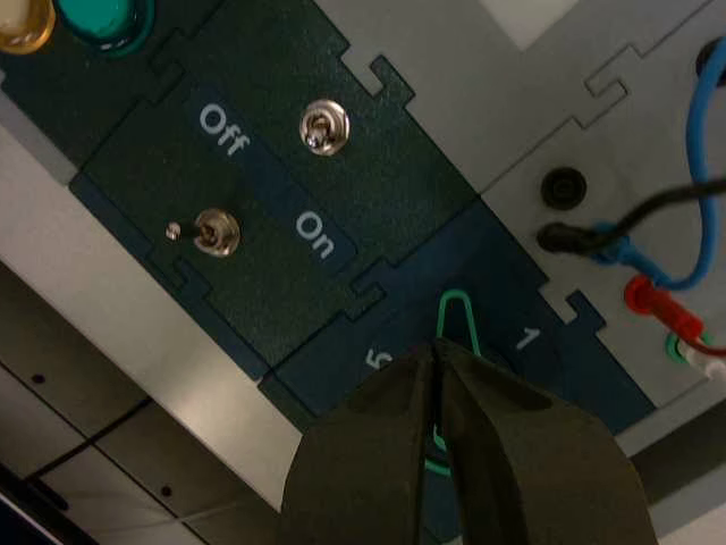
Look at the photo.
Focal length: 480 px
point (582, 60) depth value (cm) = 14
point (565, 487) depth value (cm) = 7
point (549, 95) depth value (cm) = 14
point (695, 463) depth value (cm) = 17
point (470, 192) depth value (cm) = 16
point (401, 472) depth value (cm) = 7
